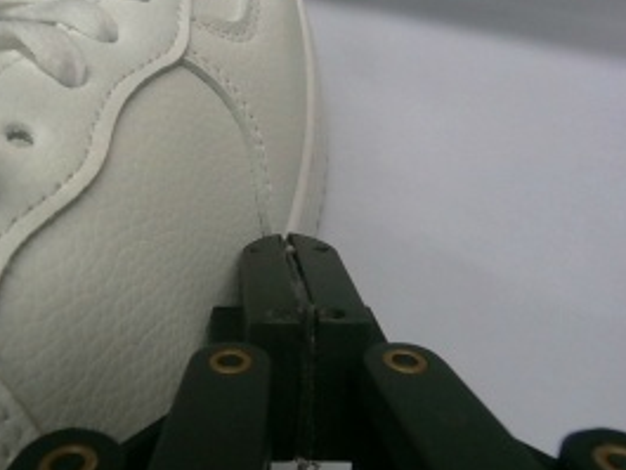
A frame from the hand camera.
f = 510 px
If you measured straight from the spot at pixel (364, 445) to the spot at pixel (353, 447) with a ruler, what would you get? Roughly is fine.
~5 mm
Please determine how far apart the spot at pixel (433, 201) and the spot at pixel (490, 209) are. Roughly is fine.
~16 mm
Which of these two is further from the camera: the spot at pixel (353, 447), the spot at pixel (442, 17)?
the spot at pixel (442, 17)
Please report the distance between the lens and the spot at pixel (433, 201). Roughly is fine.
~161 mm
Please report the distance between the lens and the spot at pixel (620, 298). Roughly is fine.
~149 mm
